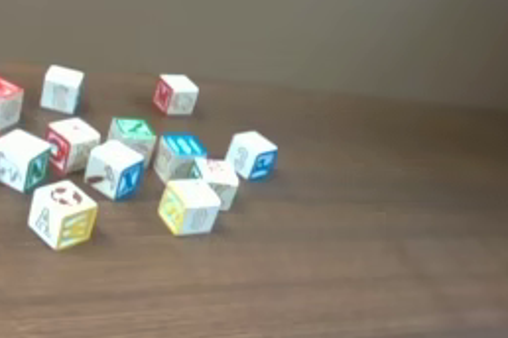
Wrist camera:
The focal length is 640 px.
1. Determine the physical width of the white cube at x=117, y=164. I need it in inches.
1.6 in.
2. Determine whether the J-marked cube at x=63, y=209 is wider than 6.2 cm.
No.
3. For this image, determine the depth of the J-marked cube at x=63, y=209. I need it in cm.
39.7 cm.
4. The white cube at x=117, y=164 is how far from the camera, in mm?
462 mm.
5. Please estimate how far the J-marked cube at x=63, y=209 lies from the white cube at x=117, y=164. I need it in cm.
7.7 cm.
